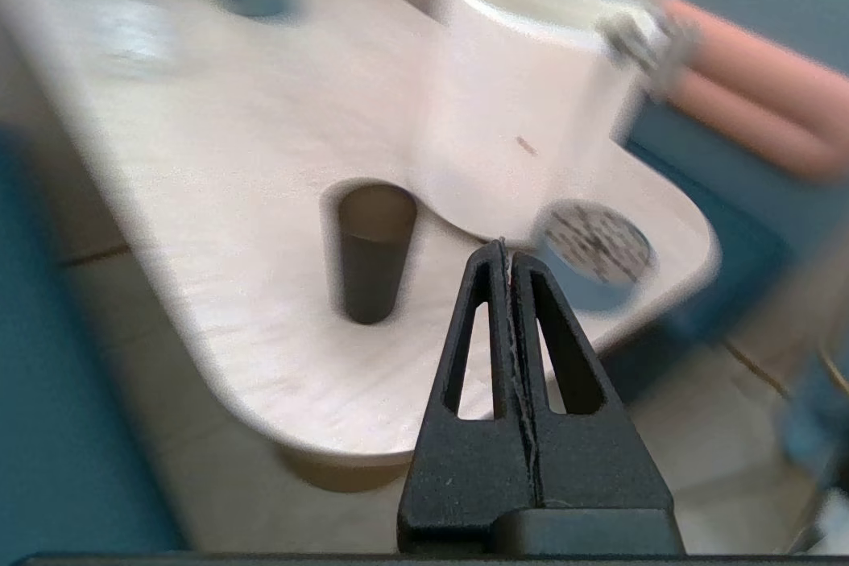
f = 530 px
The estimate for the length of the cup at (377, 208) is 135 millimetres.
The cup at (377, 208) is approximately 56 millimetres in width.
The distance from the camera to the cup at (377, 208) is 456 millimetres.
